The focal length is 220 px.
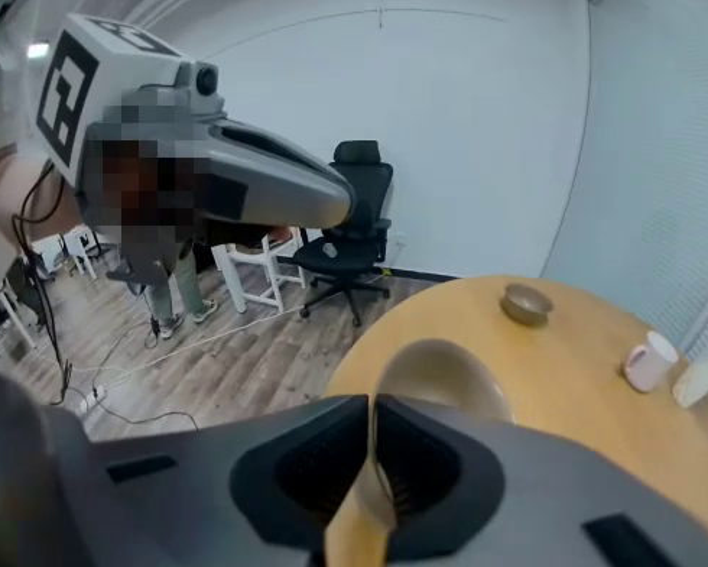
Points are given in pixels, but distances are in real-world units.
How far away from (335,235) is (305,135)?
86.3cm

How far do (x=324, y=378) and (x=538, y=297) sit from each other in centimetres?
103.3

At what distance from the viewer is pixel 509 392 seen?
0.838 ft

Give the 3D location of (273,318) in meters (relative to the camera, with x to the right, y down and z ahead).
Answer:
(-0.581, 0.253, 1.530)

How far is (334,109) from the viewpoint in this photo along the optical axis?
54.59 inches

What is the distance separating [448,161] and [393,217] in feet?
1.949

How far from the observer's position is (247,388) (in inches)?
41.21

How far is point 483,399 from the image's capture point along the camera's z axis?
13.0 centimetres

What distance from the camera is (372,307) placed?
63.84 inches

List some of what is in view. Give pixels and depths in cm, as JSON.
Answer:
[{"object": "office chair", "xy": [351, 229], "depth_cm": 158.3}]

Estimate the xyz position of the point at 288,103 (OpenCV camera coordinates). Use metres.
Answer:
(-0.545, -1.444, 1.455)

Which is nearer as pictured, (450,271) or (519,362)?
(519,362)

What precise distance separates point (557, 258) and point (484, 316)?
4.345 ft

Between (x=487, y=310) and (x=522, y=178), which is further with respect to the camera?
(x=522, y=178)

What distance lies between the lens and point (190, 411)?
892mm

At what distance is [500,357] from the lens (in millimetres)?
312

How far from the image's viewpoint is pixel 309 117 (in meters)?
1.472

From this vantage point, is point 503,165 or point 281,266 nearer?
point 503,165
